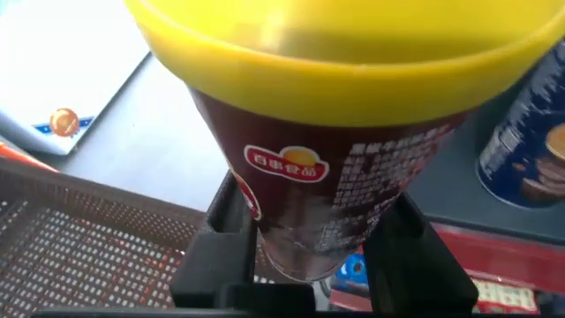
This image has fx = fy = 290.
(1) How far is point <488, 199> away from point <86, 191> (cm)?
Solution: About 45.1 centimetres
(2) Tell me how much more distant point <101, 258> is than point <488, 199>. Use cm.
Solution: About 15.4 centimetres
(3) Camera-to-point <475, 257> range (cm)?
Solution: About 23.8 centimetres
